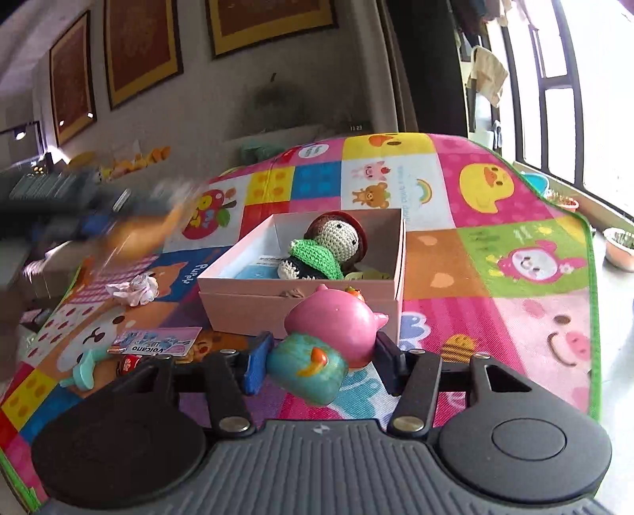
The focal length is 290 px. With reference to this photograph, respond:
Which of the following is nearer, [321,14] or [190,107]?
[321,14]

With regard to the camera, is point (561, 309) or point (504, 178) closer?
point (561, 309)

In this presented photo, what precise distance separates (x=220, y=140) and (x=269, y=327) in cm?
148.1

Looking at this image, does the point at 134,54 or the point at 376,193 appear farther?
the point at 134,54

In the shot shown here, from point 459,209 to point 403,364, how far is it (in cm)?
46.7

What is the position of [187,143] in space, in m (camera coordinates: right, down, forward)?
(-0.781, -0.724, 1.491)

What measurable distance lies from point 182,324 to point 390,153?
497mm

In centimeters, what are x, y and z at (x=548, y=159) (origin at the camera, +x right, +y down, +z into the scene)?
(238.4, -114.2, 226.6)

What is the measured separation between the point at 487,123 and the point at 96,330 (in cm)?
389.5

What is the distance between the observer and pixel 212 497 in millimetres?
36

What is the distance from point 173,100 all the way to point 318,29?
0.930 meters

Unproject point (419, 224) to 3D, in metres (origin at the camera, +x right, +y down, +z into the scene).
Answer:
(0.168, -0.074, 0.483)

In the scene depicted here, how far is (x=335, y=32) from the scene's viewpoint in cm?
110.0

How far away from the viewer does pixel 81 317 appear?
0.398 meters

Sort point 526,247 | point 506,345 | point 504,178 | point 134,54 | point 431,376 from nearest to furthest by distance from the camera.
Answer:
1. point 431,376
2. point 506,345
3. point 526,247
4. point 504,178
5. point 134,54

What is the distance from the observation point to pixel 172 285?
434 millimetres

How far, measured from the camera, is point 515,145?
2.920m

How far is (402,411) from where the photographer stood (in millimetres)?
61

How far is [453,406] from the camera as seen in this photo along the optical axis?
183 millimetres

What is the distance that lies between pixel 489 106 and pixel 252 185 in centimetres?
360.5

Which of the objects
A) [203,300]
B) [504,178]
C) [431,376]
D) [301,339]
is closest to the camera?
[431,376]

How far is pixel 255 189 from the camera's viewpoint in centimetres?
59.8

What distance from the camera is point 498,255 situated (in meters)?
0.367
